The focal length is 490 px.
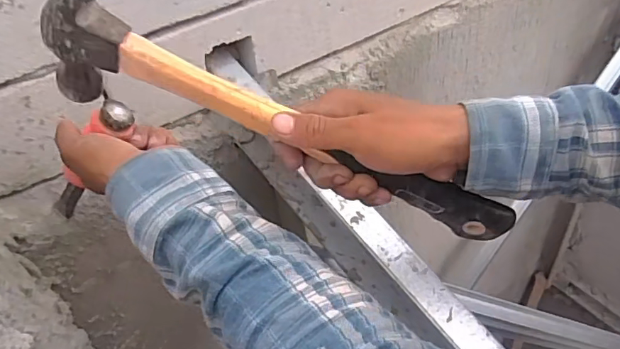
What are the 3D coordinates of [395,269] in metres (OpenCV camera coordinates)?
(0.073, 0.080, 0.405)

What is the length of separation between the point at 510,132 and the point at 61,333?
405mm

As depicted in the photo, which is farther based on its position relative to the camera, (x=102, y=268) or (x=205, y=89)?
(x=102, y=268)

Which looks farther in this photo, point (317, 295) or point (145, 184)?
point (145, 184)

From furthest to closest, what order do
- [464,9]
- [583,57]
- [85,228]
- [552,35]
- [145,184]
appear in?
1. [583,57]
2. [552,35]
3. [464,9]
4. [85,228]
5. [145,184]

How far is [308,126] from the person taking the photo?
1.004 ft

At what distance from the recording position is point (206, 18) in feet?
1.678

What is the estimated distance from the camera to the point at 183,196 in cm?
34.1

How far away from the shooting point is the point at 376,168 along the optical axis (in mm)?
312

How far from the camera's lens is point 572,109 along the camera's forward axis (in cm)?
30.9

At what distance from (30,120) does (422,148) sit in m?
0.365

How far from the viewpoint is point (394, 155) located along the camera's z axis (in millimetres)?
307

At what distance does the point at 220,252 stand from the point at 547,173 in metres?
0.222

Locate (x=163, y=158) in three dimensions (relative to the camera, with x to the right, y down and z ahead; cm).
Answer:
(-10.4, -1.1, 36.1)

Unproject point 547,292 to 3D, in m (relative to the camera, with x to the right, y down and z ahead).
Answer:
(0.818, 0.405, 1.609)

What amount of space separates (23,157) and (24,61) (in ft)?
0.310

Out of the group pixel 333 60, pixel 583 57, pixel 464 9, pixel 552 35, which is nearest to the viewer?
pixel 333 60

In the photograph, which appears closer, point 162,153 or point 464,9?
point 162,153

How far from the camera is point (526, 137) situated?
0.305 metres

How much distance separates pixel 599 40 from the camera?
1.029 metres

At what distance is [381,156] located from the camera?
307 millimetres

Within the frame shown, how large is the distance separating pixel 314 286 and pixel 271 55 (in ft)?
1.163
